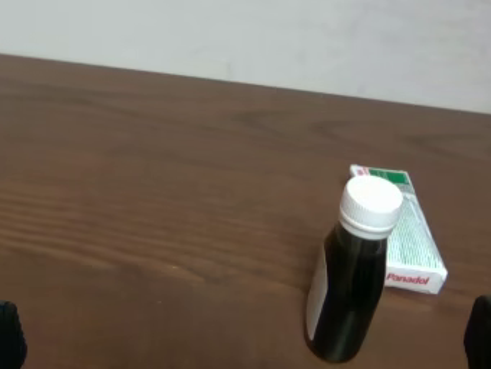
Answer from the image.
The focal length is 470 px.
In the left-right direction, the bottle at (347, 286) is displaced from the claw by 0.060 m right.
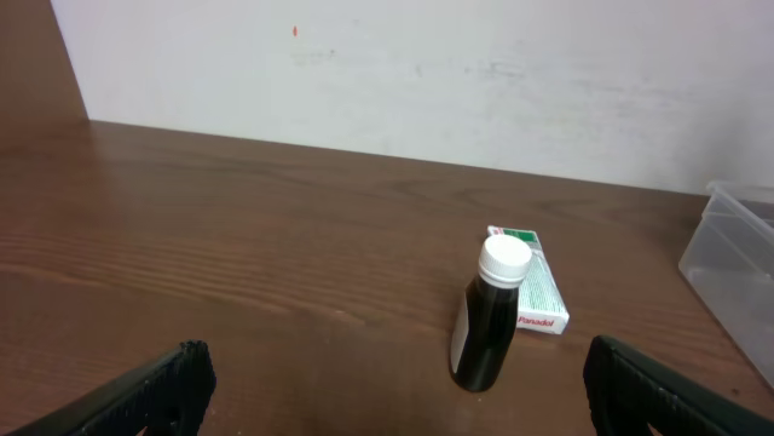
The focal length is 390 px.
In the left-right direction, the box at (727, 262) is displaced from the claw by 0.317 m right.
